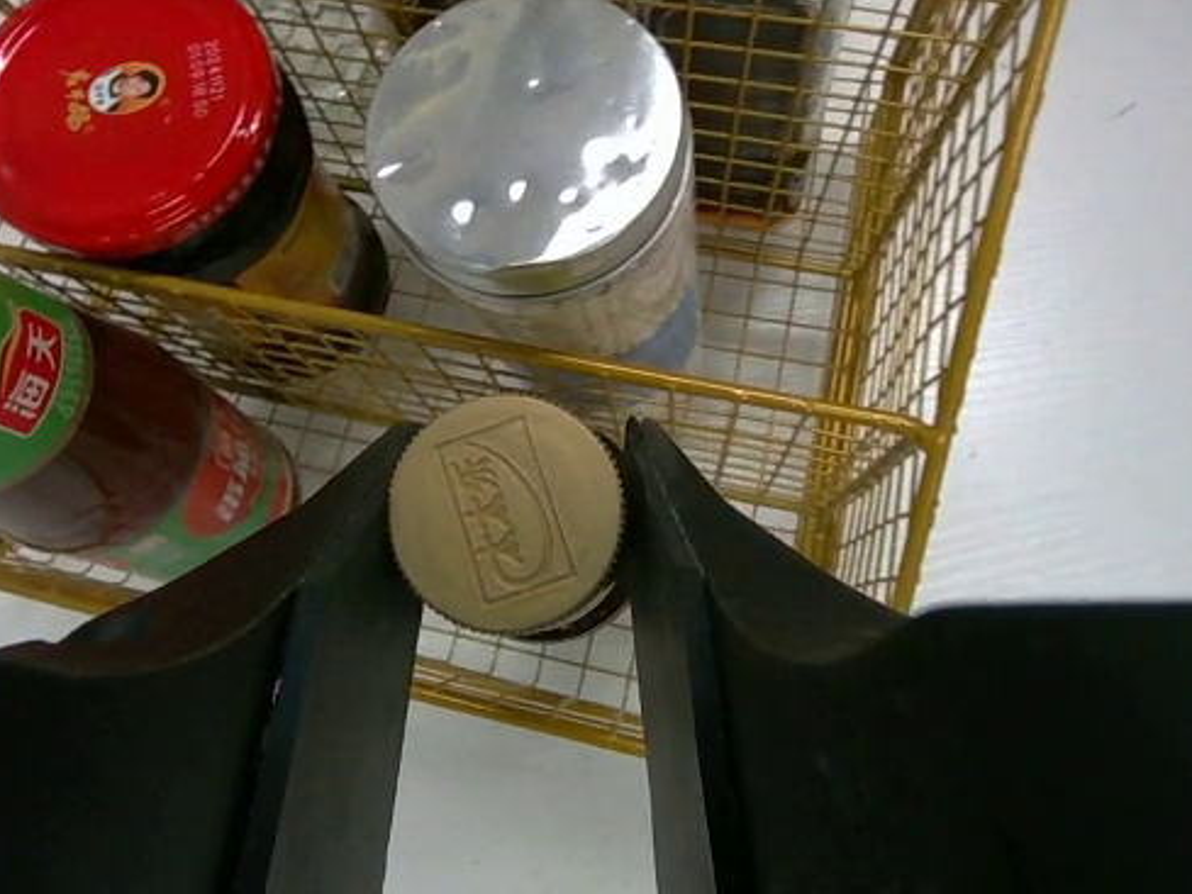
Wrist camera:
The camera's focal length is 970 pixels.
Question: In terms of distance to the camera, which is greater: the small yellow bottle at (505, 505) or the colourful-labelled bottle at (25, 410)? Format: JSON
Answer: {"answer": "colourful-labelled bottle"}

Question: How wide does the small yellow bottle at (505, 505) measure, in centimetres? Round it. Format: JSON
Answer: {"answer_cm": 3}

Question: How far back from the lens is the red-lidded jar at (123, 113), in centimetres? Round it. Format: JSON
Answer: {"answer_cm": 20}

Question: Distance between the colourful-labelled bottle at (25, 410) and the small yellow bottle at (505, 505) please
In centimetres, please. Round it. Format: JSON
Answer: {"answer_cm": 11}

